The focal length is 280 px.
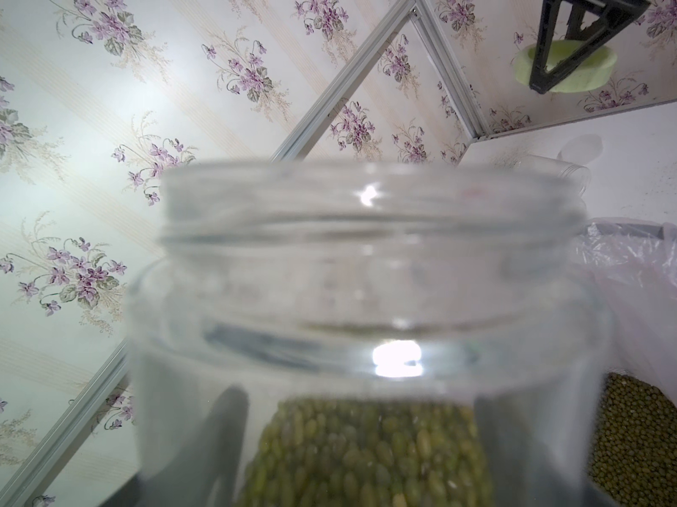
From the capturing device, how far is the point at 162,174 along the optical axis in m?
0.518

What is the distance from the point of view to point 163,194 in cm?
51.1

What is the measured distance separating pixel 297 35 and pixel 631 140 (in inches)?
26.58

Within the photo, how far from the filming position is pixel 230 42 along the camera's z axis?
1.802 feet

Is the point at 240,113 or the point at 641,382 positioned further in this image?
the point at 240,113

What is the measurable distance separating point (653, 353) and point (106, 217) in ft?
2.281

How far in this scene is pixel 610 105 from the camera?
1.998ft

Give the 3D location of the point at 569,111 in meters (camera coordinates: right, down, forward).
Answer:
(0.583, -0.337, 0.673)

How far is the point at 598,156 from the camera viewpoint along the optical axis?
509 mm

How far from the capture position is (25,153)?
1.452 ft

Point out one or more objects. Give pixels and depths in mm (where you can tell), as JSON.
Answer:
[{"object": "clear open jar", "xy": [371, 263]}, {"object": "pale green lid", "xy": [577, 76], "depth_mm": 225}]

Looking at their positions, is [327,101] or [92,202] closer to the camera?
[92,202]

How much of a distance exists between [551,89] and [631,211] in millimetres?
335

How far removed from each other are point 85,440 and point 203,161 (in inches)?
19.10

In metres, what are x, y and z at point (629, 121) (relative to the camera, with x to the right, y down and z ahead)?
(0.561, -0.238, 0.505)

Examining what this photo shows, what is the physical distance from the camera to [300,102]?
620mm

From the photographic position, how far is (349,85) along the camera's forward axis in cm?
65.8

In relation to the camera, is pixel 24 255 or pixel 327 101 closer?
pixel 24 255
